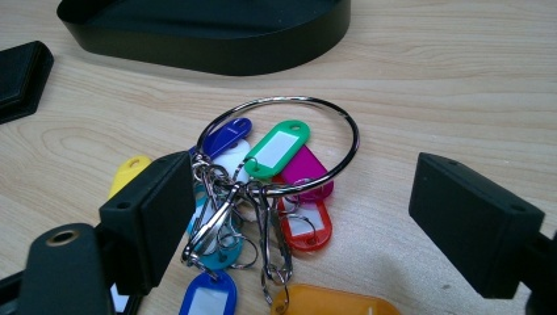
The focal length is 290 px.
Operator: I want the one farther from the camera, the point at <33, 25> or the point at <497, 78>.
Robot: The point at <33, 25>.
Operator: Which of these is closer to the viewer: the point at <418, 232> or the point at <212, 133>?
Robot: The point at <418, 232>.
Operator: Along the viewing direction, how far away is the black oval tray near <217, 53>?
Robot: 0.201m.
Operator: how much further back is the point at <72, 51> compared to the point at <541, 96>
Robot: 0.121m.
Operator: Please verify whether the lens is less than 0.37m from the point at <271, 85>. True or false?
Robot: True.
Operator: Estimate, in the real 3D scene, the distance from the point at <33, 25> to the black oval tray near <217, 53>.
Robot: 0.294m.
